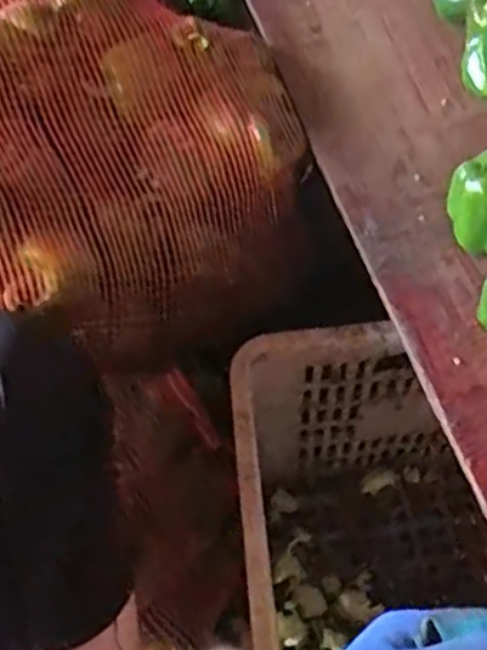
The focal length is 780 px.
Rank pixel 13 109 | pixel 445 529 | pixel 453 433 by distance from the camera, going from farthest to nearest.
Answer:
pixel 445 529, pixel 13 109, pixel 453 433

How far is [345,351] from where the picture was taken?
681 mm

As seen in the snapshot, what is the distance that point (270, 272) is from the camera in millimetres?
718

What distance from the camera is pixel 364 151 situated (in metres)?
0.714

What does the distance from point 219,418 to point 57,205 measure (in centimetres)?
22.9

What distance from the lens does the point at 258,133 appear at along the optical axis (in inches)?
27.73

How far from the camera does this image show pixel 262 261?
71.8 centimetres

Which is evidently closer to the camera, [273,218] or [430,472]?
[273,218]

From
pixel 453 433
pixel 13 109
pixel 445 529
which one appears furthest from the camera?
pixel 445 529

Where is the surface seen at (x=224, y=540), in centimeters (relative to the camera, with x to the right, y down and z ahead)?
(-1.8, 19.8, 70.7)

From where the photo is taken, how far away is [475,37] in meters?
0.698

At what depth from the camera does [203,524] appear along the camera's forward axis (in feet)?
2.294

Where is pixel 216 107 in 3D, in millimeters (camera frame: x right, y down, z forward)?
(-22, -187, 705)

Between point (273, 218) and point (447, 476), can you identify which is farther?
point (447, 476)

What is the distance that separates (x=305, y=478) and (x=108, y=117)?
17.11 inches

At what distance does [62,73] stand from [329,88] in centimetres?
24.7

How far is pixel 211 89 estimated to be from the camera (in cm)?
70.5

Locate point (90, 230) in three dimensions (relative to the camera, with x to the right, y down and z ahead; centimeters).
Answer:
(-12.0, -7.3, 63.9)

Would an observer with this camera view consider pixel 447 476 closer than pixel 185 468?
No

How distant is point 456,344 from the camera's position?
0.587 m

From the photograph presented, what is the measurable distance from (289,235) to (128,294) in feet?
0.523

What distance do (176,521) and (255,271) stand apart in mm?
236

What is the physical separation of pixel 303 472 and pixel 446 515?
6.53 inches
